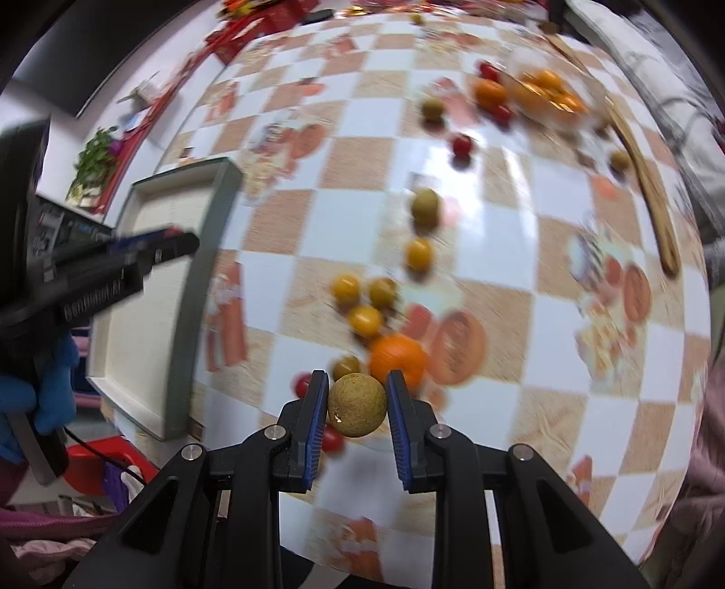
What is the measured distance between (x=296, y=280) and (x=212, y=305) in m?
0.094

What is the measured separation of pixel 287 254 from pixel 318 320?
0.066m

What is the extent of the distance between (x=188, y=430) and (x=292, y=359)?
14.9cm

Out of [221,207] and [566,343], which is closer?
[566,343]

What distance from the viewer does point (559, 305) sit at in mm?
167

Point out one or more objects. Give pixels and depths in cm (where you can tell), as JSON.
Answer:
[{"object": "tan longan", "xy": [356, 404], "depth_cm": 10.7}, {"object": "wooden stick", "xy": [652, 190]}, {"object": "greenish-tan fruit", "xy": [425, 205], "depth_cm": 18.6}]

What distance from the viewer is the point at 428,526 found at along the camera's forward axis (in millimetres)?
161

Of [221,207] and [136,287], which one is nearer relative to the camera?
[136,287]

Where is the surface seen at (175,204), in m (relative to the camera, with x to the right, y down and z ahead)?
(-0.233, -0.135, 0.287)

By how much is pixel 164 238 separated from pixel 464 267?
0.679 feet

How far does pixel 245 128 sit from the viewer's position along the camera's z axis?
291 millimetres

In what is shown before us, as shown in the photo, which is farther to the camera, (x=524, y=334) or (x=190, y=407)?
(x=190, y=407)

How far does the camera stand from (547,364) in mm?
164

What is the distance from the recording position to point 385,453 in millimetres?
183

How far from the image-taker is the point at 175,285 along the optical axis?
26.0 centimetres

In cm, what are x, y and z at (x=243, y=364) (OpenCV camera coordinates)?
(-9.8, 4.8, 22.6)

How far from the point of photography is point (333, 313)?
0.697 feet

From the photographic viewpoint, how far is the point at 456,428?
174 mm
